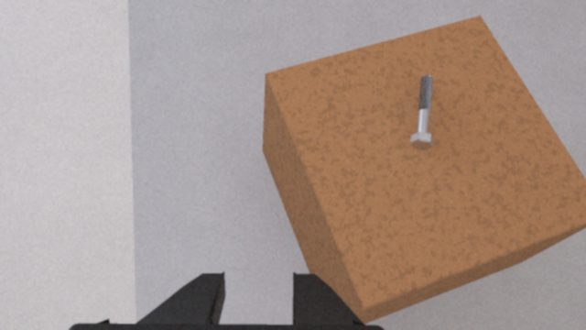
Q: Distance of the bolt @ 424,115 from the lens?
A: 247 mm
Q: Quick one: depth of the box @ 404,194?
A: 238 mm
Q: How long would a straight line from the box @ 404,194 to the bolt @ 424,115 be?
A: 40 mm
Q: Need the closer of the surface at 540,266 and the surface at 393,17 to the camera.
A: the surface at 540,266
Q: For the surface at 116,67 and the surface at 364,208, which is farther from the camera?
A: the surface at 116,67
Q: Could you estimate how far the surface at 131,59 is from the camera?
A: 364 mm
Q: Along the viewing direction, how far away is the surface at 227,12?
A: 387 mm
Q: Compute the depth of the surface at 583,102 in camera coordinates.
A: 376 mm
